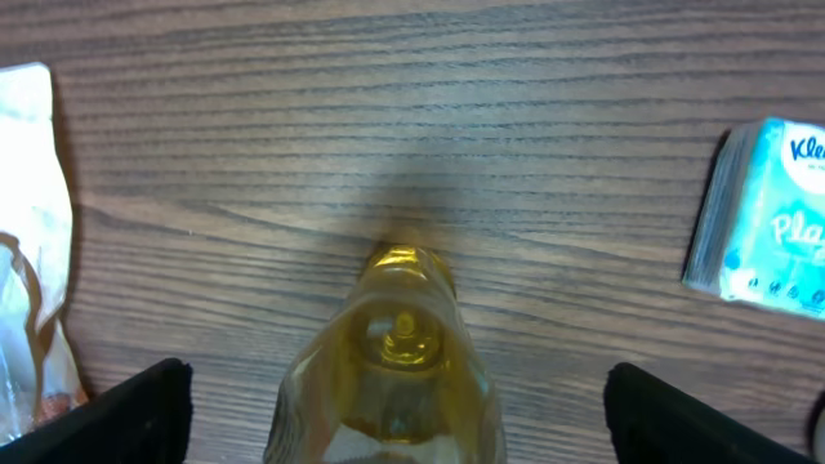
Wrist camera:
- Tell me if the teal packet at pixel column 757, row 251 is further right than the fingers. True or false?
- True
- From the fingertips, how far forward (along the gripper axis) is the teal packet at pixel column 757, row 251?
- Around 0.08 m
